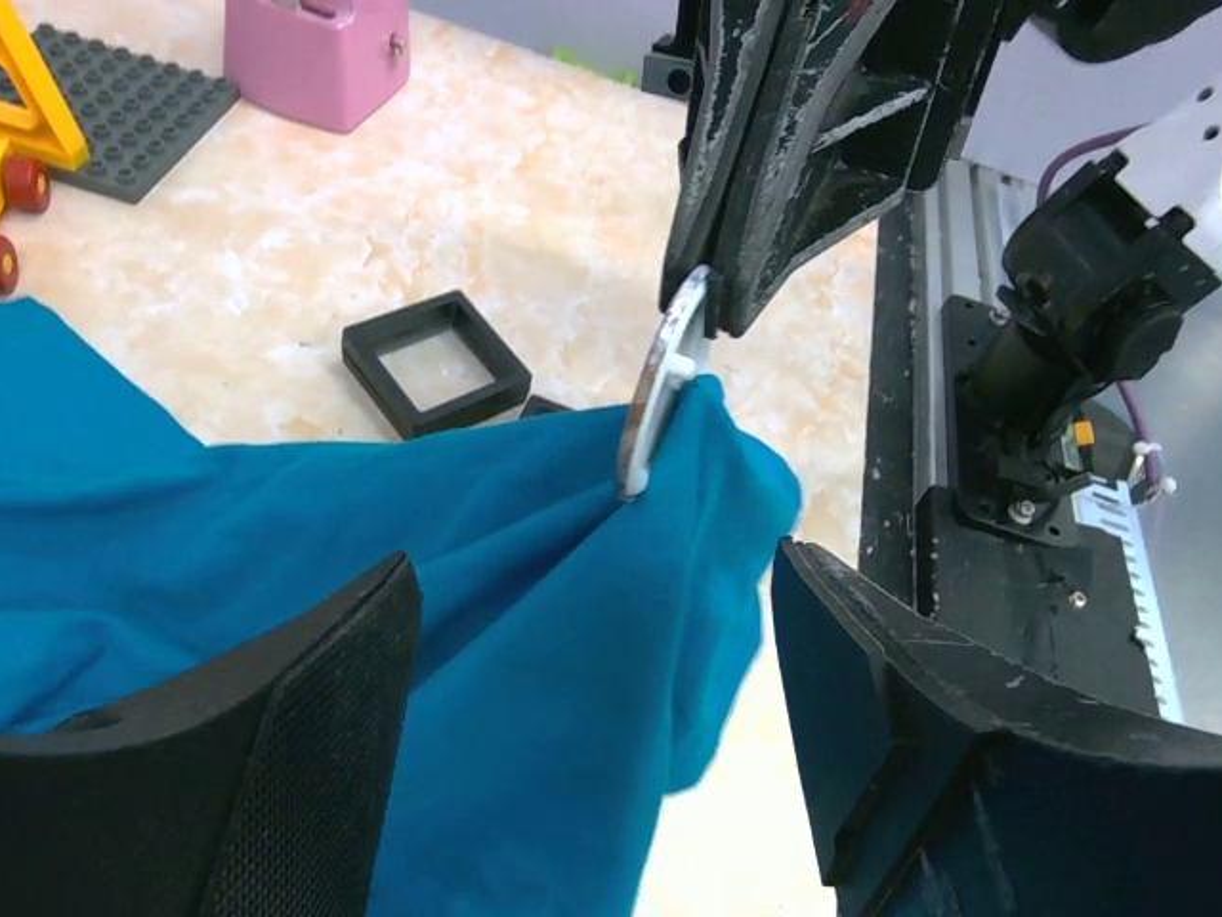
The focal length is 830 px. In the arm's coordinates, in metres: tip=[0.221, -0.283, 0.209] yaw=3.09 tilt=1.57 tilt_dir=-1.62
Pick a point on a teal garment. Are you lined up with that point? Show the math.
Teal garment: at (37, 549)
Spot straight below the gripper: (604, 569)
Offset right in the picture ≈ -0.183 m
Offset up in the picture ≈ 0.086 m
Picture right, in the arm's axes = (cos(yaw), sin(yaw)) = (cos(3.09), sin(3.09)) = (-0.999, 0.052)
Picture up, in the arm's axes = (-sin(yaw), cos(yaw)) = (-0.052, -0.999)
Move = offset right × picture right + offset up × picture up = -0.183 × (-0.999, 0.052) + 0.086 × (-0.052, -0.999) = (0.178, -0.095) m
Goal = tip + move = (0.221, -0.283) + (0.178, -0.095) = (0.399, -0.378) m
Length of the move = √(0.178² + (-0.095)²) = 0.202 m
Lined up (within 0.02 m)? 0.202 ≥ 0.02, so no
